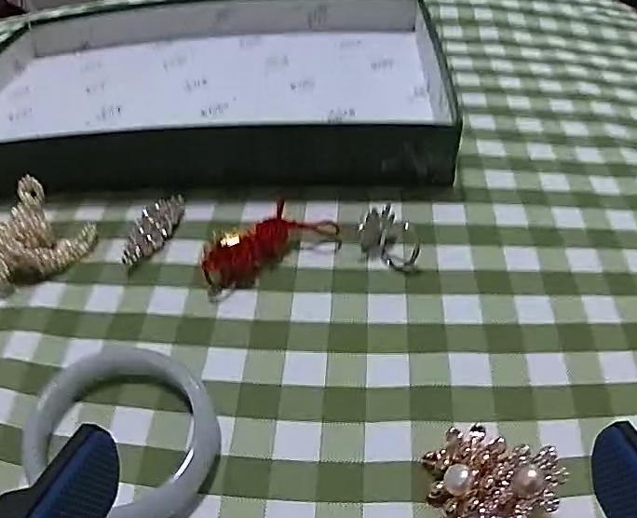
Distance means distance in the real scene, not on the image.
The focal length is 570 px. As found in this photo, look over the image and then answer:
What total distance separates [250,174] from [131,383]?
11.9cm

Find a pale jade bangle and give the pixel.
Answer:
(126,443)

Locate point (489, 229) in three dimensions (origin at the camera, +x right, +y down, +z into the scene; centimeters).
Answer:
(7.6, -1.3, 24.9)

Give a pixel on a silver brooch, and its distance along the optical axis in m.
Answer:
[154,228], 0.250 m

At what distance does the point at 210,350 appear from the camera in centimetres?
20.7

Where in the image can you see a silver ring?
(395, 238)

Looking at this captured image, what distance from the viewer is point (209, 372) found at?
0.655 feet

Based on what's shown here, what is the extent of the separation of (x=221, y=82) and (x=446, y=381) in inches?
10.20

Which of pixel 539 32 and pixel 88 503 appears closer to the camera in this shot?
pixel 88 503

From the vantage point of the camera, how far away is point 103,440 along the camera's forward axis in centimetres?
10.4

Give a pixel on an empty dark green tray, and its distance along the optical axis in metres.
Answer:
[135, 158], 0.267 metres

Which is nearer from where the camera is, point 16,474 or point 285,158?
point 16,474

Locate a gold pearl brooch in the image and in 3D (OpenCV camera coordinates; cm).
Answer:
(494, 503), at (4.9, 6.9, 14.5)

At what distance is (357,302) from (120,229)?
120 mm

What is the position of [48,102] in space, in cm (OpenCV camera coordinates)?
(-19.4, -11.1, 36.9)

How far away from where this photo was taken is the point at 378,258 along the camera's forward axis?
0.239 metres

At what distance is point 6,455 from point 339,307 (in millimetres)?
137

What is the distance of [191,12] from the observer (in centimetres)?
41.8

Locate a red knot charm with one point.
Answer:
[251, 252]

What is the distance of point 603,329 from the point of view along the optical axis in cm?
20.3

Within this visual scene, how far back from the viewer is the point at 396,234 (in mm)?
249

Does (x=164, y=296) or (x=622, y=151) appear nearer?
(x=164, y=296)

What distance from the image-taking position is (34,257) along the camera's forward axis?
0.233 metres
